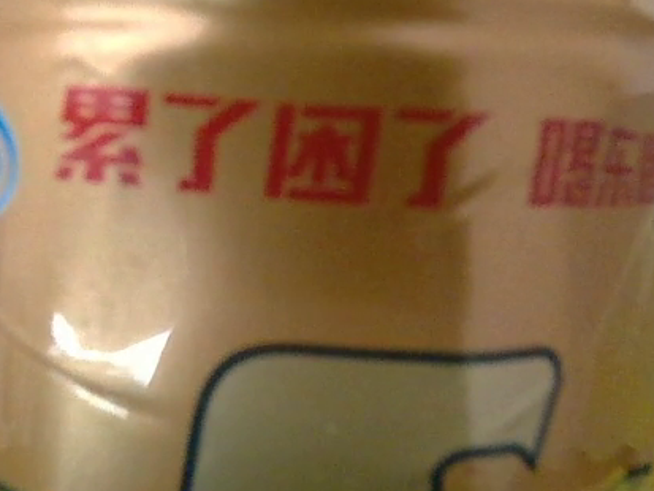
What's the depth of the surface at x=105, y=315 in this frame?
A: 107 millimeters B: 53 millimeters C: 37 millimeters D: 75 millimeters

B

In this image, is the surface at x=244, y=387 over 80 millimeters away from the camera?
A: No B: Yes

A

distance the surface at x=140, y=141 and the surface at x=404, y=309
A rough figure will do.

27 millimeters

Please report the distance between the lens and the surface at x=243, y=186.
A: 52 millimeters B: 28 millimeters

A

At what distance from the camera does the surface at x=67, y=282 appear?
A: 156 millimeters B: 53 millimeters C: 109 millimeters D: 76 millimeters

B

